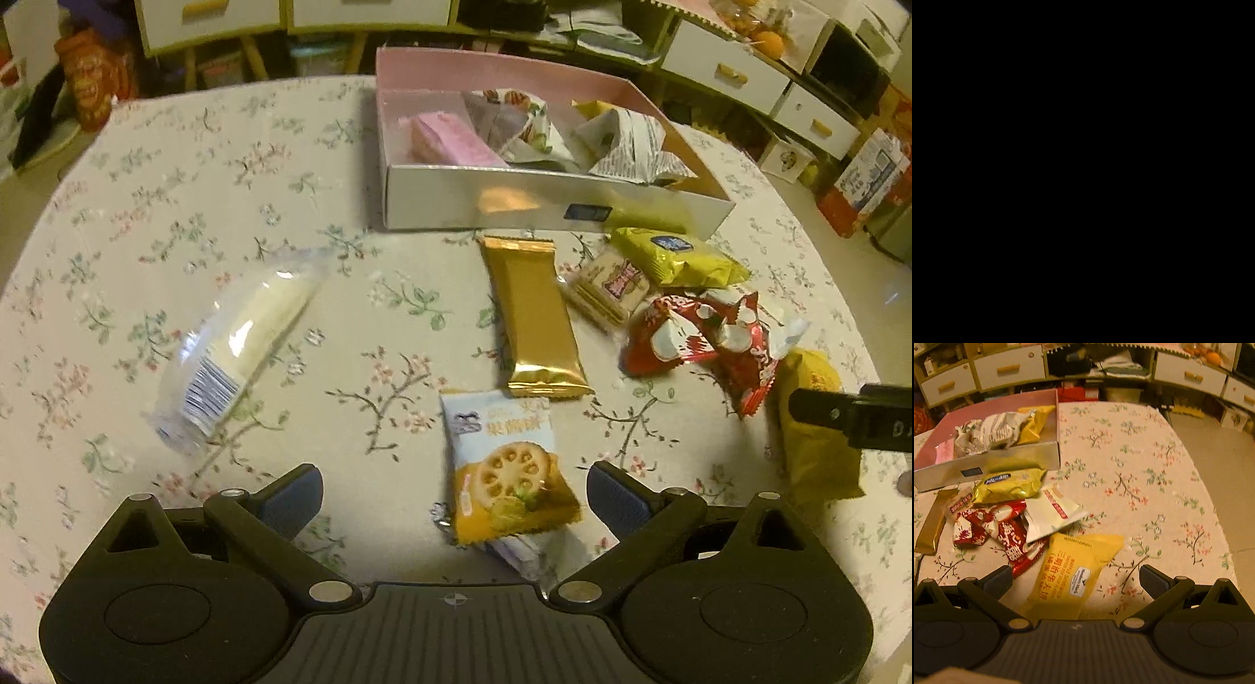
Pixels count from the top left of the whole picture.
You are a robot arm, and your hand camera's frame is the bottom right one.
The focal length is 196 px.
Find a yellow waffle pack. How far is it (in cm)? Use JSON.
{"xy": [1069, 576], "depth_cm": 14.2}
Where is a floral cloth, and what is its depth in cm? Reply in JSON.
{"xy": [1143, 479], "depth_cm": 24.7}
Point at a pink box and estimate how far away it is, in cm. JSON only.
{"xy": [1014, 462], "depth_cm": 24.0}
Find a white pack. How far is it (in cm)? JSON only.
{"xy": [1051, 516], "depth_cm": 19.1}
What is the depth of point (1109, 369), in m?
0.749
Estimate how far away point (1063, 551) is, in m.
0.158
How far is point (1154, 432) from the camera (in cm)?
30.8
